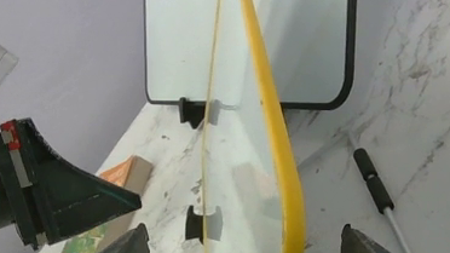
how much to nudge the hand left or right for the thin black-tipped pen at pixel x=374, y=178
Use a full sentence. Measured left/right from the fingertips, the thin black-tipped pen at pixel x=374, y=178 sits 8.4 cm to the right.
If the end effector travels 5 cm straight along where it's pointed, does it stop short of the thin black-tipped pen at pixel x=374, y=178? Reply YES or NO. YES
